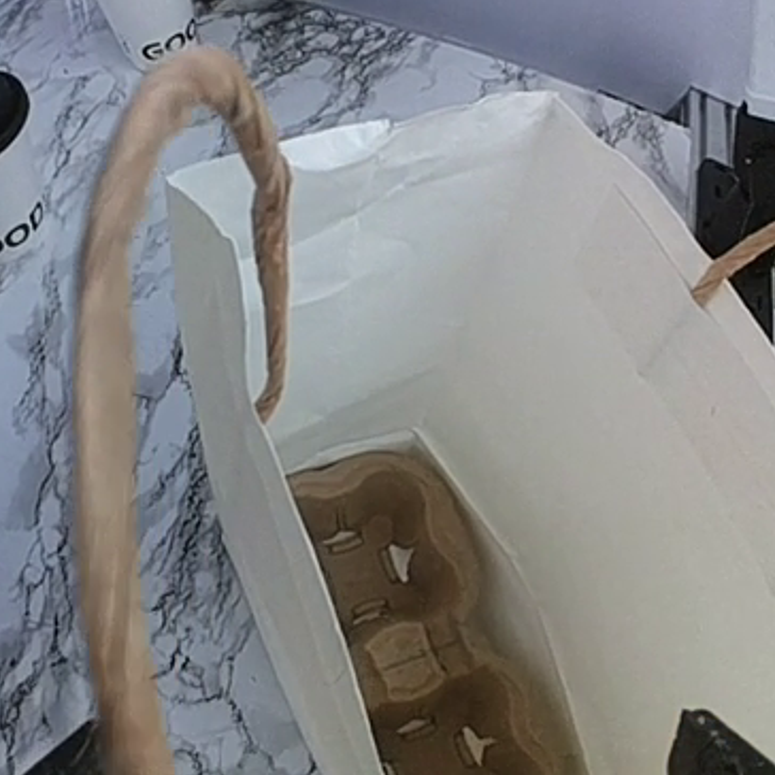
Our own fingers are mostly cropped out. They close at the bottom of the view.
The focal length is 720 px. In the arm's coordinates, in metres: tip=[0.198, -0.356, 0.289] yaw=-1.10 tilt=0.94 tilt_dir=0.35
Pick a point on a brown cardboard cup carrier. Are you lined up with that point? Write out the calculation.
Brown cardboard cup carrier: pixel (433, 695)
Spot straight below the gripper: (318, 754)
Gap right in the image: about 0.053 m
Gap up in the image: about 0.029 m
Image right, in the arm's axes = (cos(yaw), sin(yaw)) = (cos(-1.10), sin(-1.10)) = (0.454, -0.891)
Image up, in the arm's axes = (-sin(yaw), cos(yaw)) = (0.891, 0.454)
Move = gap right * image right + gap up * image up = 0.053 * (0.454, -0.891) + 0.029 * (0.891, 0.454) = (0.050, -0.034) m
New position = tip + move = (0.198, -0.356) + (0.050, -0.034) = (0.248, -0.390) m
Distance to move = sqrt(0.050^2 + (-0.034)^2) = 0.060 m
Lined up (within 0.02 m)? 0.060 >= 0.02, so no
